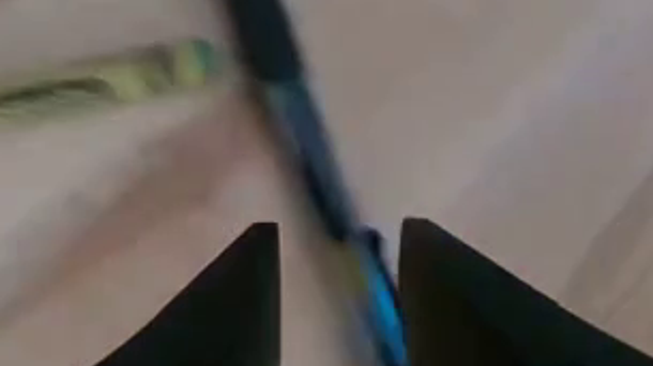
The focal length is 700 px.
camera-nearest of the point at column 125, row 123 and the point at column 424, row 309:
The point at column 424, row 309.
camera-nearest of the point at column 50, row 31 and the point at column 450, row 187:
The point at column 50, row 31.
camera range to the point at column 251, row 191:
13.8 cm.
